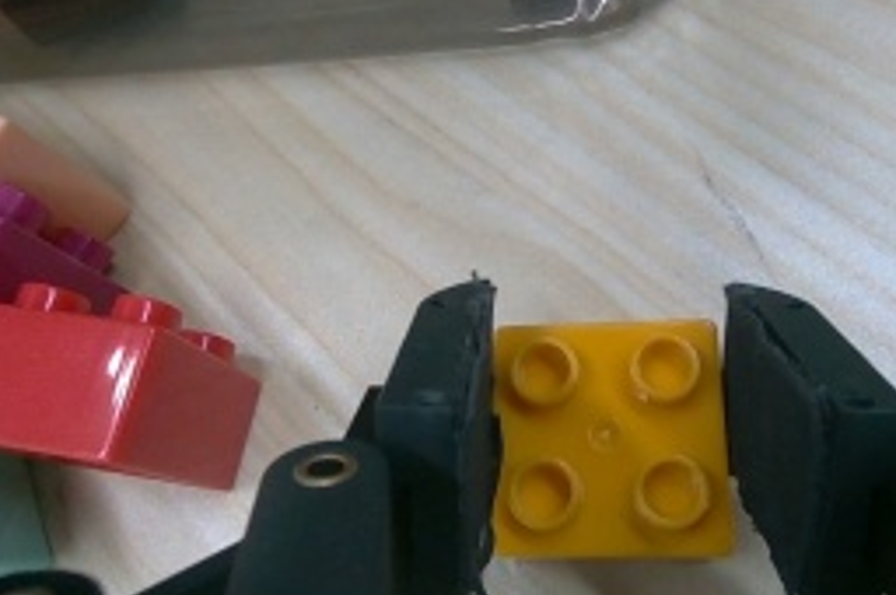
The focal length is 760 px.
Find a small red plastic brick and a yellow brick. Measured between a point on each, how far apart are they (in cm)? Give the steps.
Small red plastic brick: pixel (117, 390), depth ≈ 9.9 cm
Yellow brick: pixel (614, 491), depth ≈ 9.3 cm
Difference in the image plane ≈ 6.5 cm
Depth difference = 9.9 - 9.3 = 0.6 cm
Distance = sqrt(difference in the image plane^2 + depth difference^2) = sqrt(6.5^2 + 0.6^2) = 6.5 cm
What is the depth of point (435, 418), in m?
0.071
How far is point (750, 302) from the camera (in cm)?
9.2
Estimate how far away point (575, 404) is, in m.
0.096
